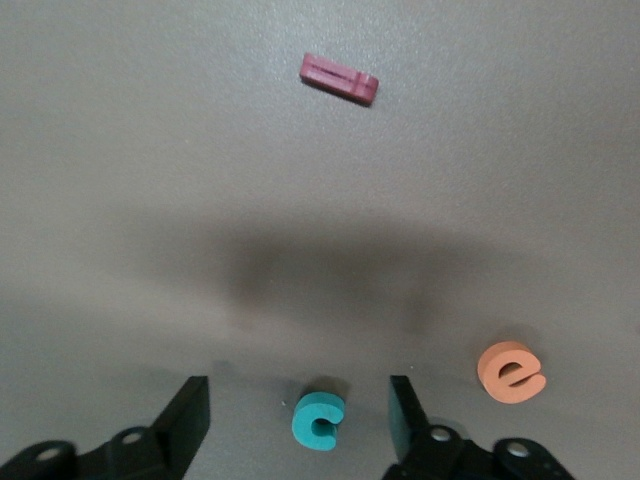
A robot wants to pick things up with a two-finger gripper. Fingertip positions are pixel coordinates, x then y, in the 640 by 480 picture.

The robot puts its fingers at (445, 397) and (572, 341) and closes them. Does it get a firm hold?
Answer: Yes

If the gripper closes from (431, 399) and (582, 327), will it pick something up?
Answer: Yes

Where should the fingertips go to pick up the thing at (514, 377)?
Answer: [[463, 400], [555, 338]]

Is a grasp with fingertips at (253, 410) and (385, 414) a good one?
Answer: Yes

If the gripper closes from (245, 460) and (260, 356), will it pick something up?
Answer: No

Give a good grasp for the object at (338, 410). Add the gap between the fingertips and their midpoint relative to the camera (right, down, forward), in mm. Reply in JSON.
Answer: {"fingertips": [[314, 469], [328, 365]], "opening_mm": 55, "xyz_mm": [-1, 79, 175]}

